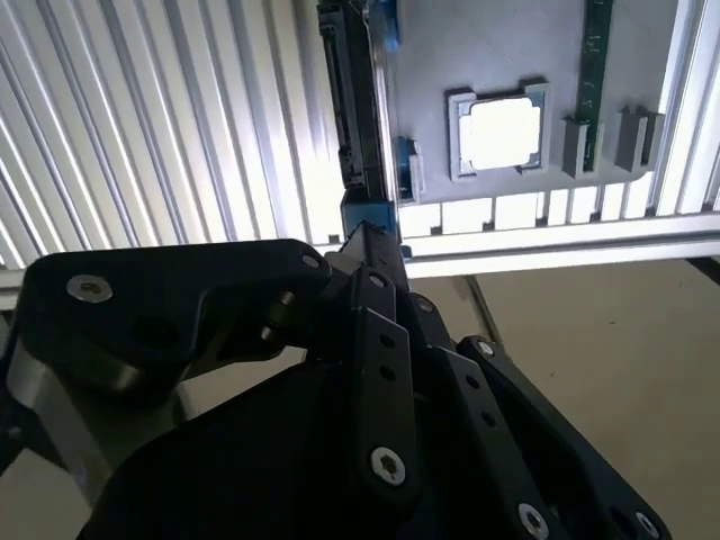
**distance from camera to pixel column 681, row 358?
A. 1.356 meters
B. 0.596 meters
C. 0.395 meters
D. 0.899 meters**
A

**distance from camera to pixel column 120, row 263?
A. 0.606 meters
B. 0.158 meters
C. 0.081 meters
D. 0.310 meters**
C

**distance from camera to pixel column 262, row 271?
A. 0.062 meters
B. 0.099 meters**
B

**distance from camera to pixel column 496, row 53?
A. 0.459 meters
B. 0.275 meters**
B

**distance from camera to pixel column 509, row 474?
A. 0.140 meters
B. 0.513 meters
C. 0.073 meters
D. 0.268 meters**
C

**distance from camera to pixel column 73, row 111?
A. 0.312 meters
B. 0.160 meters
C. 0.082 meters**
A

